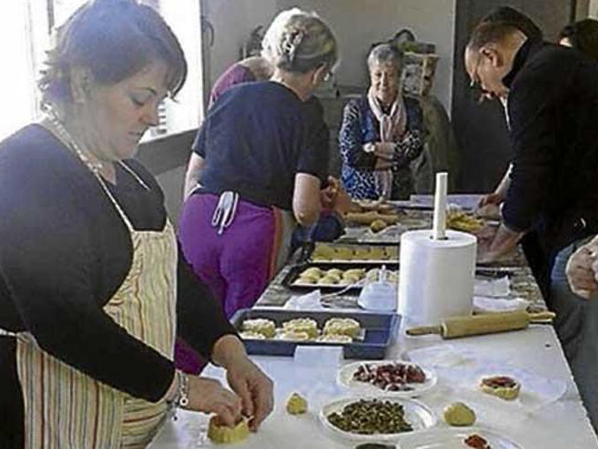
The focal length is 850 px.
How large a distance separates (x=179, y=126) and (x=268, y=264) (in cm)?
163

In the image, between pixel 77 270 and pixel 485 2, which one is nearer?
pixel 77 270

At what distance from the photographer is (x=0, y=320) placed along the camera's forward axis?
132cm

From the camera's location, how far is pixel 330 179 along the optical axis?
2686 millimetres

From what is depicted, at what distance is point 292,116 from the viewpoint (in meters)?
2.45

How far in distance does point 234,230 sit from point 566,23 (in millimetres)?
3094

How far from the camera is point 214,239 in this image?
2.56 m

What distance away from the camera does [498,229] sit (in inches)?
98.8

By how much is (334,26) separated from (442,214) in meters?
3.46

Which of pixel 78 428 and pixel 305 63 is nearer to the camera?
pixel 78 428

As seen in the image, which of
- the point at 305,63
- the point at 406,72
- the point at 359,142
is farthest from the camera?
the point at 406,72

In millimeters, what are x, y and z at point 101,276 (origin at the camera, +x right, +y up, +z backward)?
(-293, -77, -1274)

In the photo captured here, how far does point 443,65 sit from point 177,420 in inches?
156

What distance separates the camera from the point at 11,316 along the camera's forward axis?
4.28 feet

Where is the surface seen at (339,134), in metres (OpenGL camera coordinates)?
(0.21, 0.46, -4.39)

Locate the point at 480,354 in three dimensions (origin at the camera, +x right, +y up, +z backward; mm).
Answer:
(359, -256, -1674)

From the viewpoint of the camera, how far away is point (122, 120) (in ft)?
4.38

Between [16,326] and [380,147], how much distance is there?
2.61 meters

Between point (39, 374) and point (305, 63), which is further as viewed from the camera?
point (305, 63)

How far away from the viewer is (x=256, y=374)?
4.66 ft

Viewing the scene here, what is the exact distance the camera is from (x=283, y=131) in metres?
2.46

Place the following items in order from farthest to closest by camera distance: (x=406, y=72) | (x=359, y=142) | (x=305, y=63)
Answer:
(x=406, y=72), (x=359, y=142), (x=305, y=63)

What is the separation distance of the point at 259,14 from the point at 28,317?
3783mm
